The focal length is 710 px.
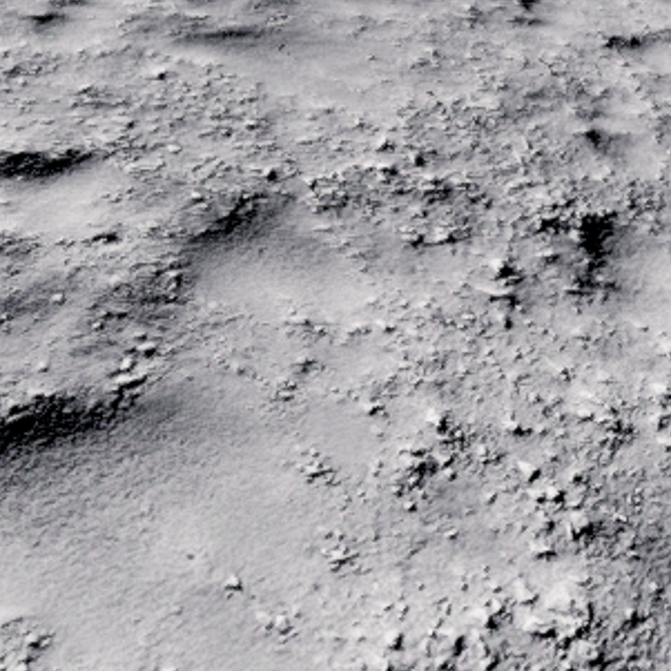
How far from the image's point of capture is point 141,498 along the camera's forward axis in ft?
7.92

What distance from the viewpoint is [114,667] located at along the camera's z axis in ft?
6.43

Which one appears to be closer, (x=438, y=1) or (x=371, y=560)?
(x=371, y=560)

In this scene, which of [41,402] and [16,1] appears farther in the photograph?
[16,1]

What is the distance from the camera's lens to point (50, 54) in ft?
16.0

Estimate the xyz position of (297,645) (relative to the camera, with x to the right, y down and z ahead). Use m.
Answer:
(-0.13, 0.98, 2.16)

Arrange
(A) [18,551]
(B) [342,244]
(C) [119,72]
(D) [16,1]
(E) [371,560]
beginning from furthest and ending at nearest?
1. (D) [16,1]
2. (C) [119,72]
3. (B) [342,244]
4. (E) [371,560]
5. (A) [18,551]

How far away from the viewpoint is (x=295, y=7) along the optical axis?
20.9 ft

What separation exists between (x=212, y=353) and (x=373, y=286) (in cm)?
101

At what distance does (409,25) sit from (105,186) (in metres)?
3.79

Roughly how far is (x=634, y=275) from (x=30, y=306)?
10.8 feet

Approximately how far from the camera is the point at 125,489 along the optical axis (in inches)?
95.6

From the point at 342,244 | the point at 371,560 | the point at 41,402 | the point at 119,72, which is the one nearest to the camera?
the point at 371,560

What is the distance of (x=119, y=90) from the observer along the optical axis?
4.69m

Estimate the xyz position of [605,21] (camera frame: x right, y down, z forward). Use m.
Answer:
(2.62, -3.07, 7.80)

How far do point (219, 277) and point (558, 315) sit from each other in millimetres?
1762

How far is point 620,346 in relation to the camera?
3.78 m

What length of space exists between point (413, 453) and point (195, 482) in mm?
902

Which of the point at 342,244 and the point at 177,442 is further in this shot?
the point at 342,244

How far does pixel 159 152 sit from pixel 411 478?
2540mm

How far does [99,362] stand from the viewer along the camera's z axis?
9.37ft

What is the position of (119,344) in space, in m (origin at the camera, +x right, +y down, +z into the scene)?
(-0.93, 0.05, 2.96)

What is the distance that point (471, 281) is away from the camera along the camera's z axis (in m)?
3.92
